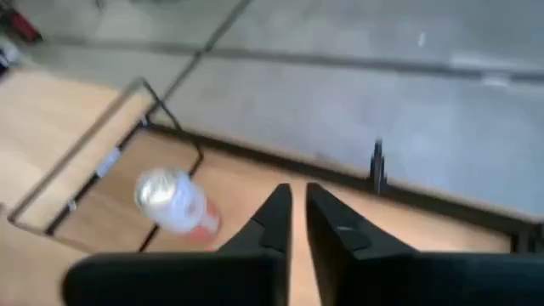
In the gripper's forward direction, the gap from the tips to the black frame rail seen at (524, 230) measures 15.1 cm.
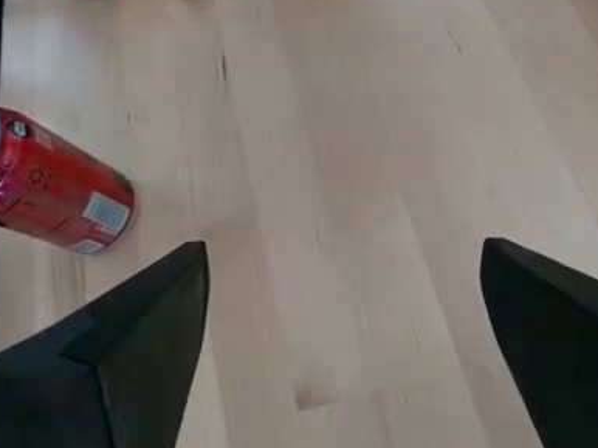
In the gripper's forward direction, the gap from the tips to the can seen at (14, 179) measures 16.2 cm.
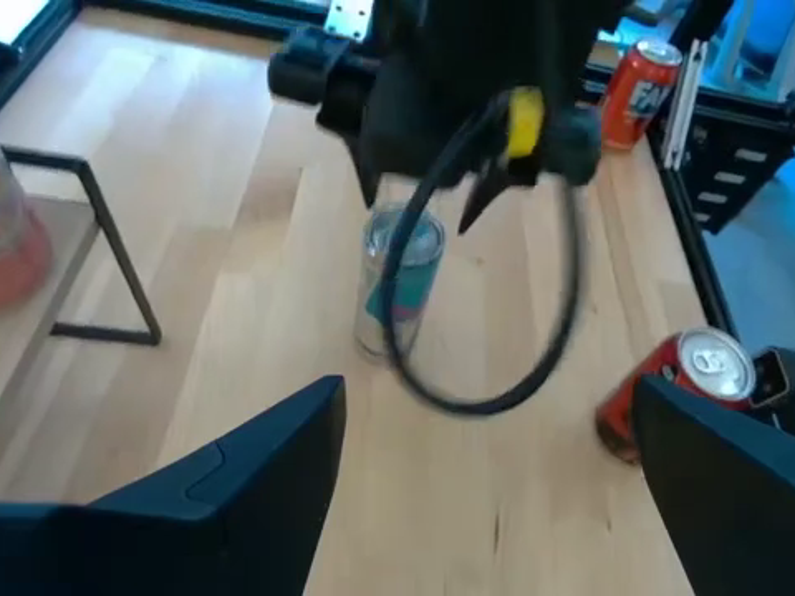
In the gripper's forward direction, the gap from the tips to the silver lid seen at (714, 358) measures 22.4 cm.
